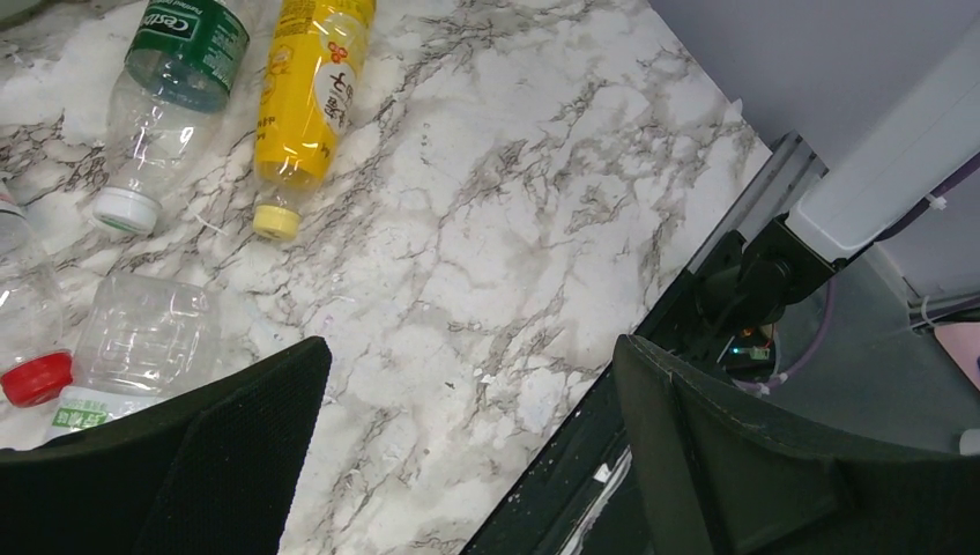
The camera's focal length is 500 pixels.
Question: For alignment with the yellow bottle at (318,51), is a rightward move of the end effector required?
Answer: No.

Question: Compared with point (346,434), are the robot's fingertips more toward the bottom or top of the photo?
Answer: The robot's fingertips are closer to the top edge than point (346,434).

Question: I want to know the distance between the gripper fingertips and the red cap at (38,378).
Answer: The gap from the gripper tips to the red cap at (38,378) is around 0.27 m.

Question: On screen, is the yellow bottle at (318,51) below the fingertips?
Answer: No.

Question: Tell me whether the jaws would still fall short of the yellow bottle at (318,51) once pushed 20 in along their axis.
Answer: No.

